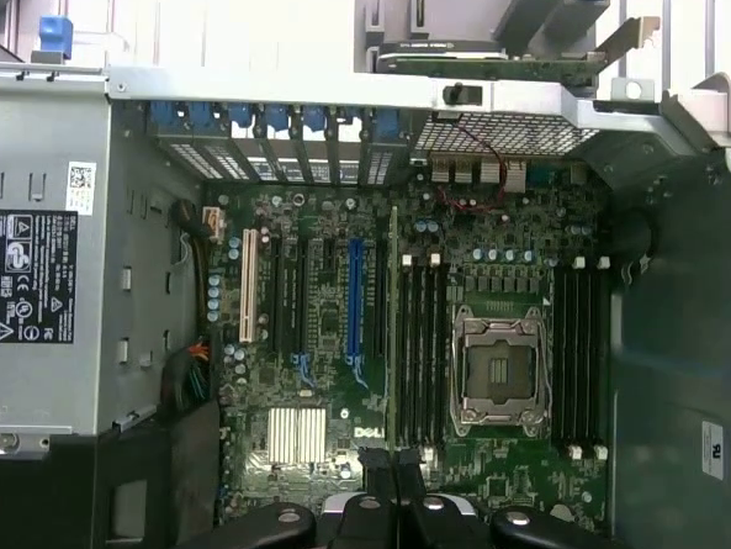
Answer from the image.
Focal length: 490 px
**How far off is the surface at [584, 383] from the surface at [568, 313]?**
About 5.6 centimeters.

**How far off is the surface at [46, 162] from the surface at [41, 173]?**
About 0.6 centimeters.

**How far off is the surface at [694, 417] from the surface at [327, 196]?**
About 29.1 centimeters.

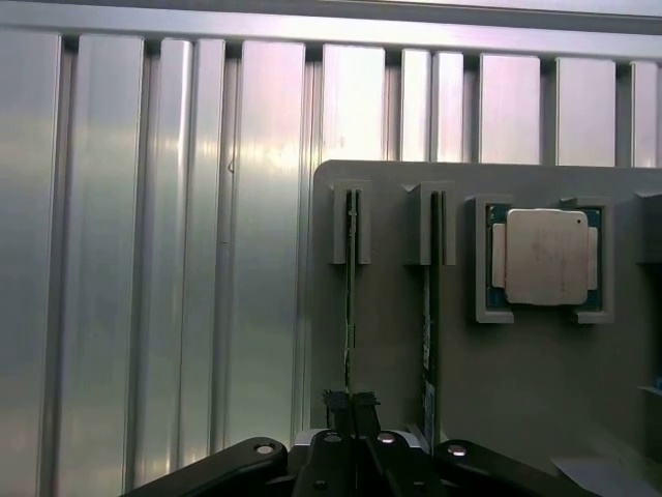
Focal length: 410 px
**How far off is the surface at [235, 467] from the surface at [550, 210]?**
About 16.5 centimeters.

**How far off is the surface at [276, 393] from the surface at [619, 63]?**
About 24.3 centimeters.

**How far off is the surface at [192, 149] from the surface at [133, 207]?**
About 4.0 centimeters.

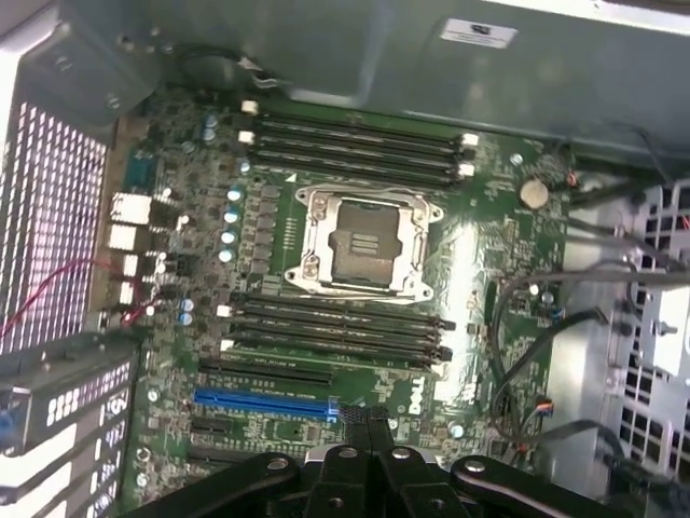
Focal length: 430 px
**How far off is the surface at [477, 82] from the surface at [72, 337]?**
About 27.2 centimeters.

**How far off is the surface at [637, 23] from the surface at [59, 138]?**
About 25.4 centimeters.

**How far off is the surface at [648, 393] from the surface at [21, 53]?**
About 39.6 centimeters.

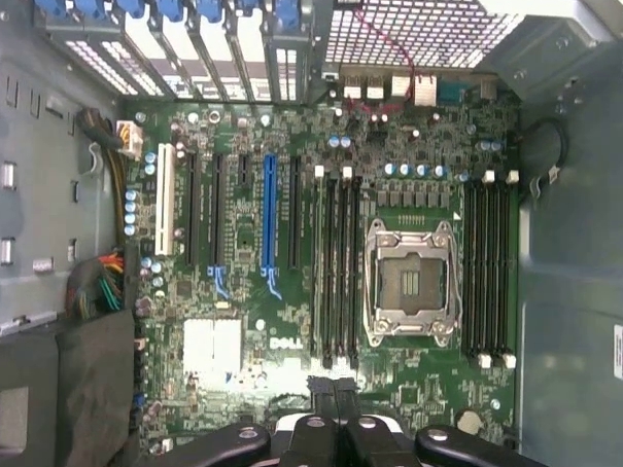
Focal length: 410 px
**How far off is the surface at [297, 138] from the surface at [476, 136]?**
About 15.0 centimeters.

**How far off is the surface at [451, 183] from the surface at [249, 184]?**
About 16.6 centimeters.

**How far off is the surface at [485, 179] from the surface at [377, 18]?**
About 15.4 centimeters.

